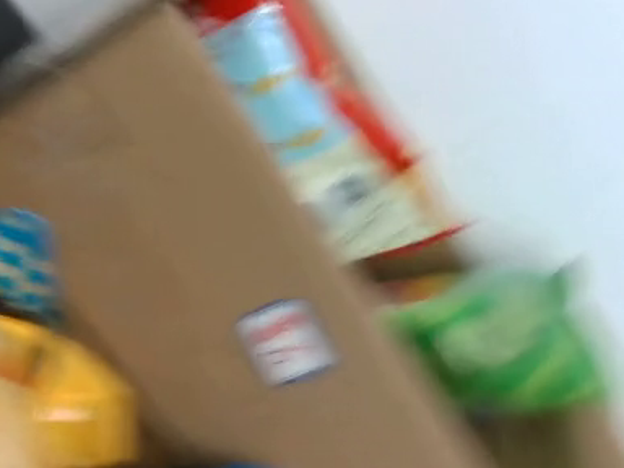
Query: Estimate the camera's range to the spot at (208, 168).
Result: 32.0 cm
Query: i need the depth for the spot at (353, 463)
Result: 37.4 cm
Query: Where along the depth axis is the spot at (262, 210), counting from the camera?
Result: 32.6 cm
